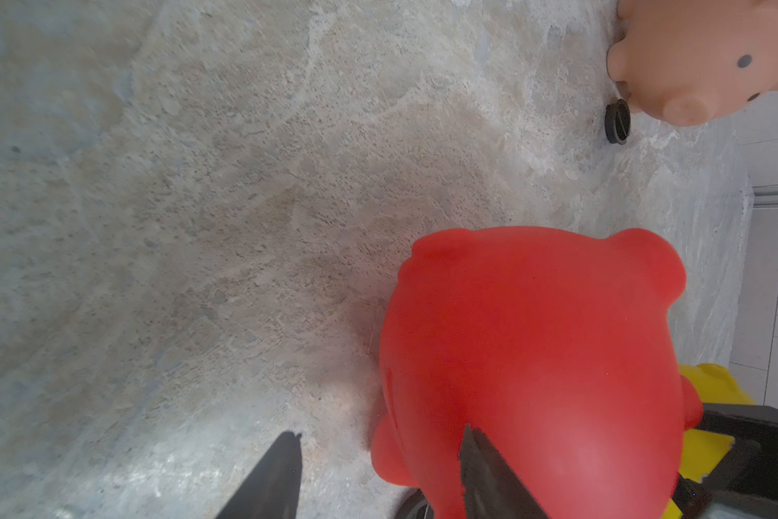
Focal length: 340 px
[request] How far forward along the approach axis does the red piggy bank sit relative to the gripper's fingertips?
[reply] 1.3 cm
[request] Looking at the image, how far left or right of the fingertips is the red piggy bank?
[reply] Right 4.1 cm
